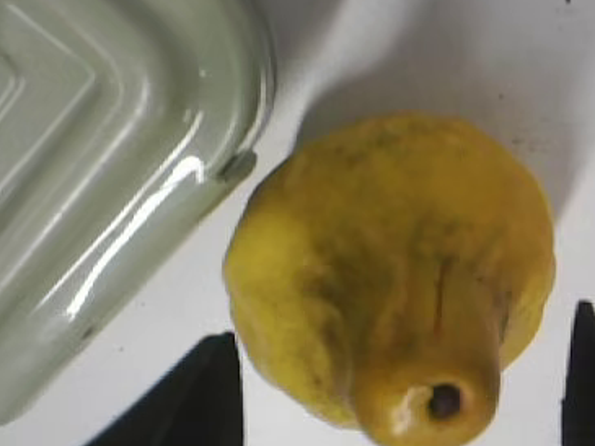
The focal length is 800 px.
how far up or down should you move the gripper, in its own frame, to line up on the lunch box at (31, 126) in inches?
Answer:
Should be 1 inch up.
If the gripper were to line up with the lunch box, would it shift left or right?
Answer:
Left, as far as I can tell.
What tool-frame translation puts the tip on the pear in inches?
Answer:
The move is 0 inches left, 0 inches up and 1 inch forward.
